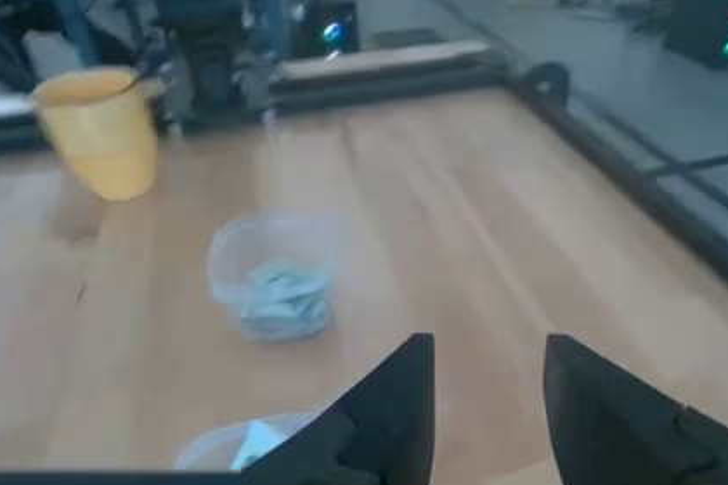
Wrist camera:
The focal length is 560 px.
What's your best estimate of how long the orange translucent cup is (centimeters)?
11.9 centimetres.
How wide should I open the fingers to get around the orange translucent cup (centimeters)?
8.4 centimetres.
